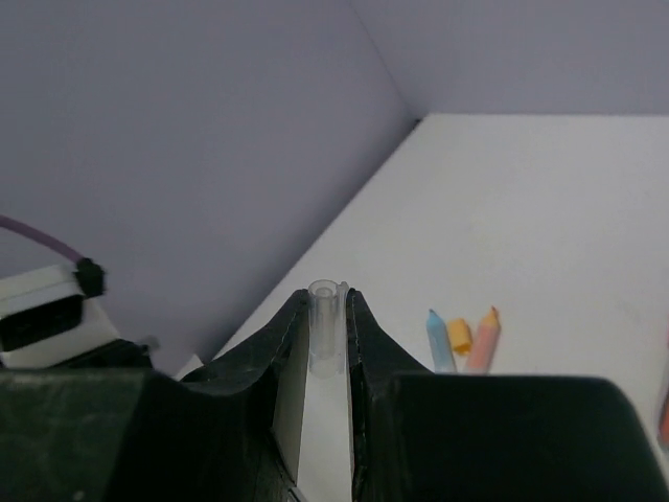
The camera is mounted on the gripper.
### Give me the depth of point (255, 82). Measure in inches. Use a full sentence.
In camera coordinates, point (255, 82) has a depth of 28.9 inches.

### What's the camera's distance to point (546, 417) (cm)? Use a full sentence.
Looking through the camera, point (546, 417) is about 3.2 centimeters away.

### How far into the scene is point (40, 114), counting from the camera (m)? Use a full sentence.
Looking through the camera, point (40, 114) is about 0.564 meters away.

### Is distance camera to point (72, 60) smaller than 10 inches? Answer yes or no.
no

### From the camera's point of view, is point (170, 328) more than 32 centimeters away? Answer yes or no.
yes

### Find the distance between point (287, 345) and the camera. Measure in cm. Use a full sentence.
Looking through the camera, point (287, 345) is about 9.4 centimeters away.

